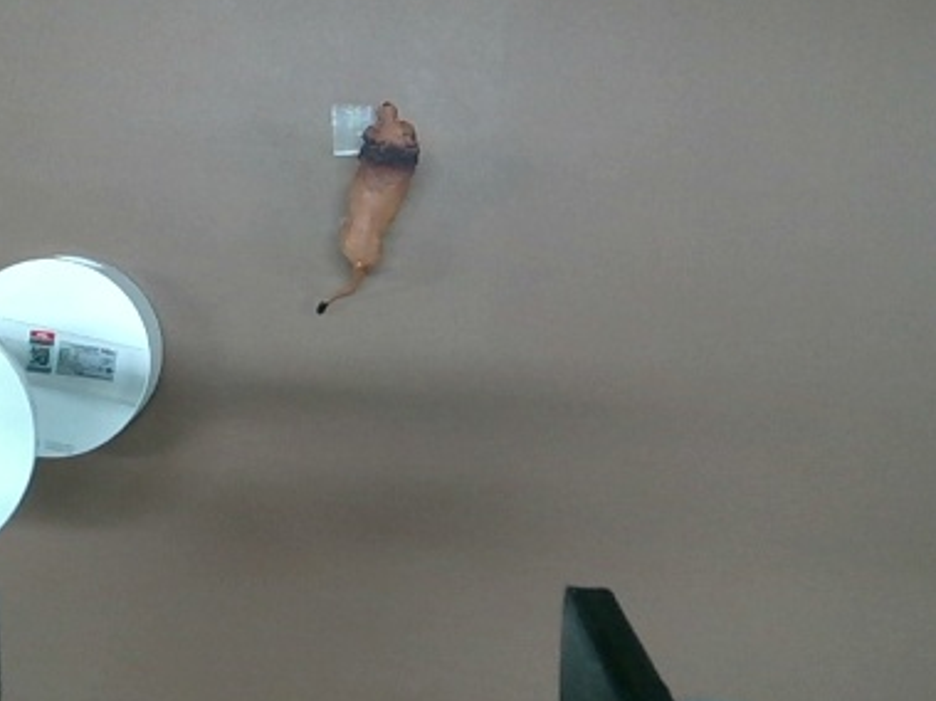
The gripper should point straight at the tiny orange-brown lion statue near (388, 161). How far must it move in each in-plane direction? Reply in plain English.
34 millimetres to the right and 77 millimetres up to line up with the tiny orange-brown lion statue near (388, 161).
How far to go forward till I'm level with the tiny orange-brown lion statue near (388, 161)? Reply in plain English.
About 362 millimetres along the axis.
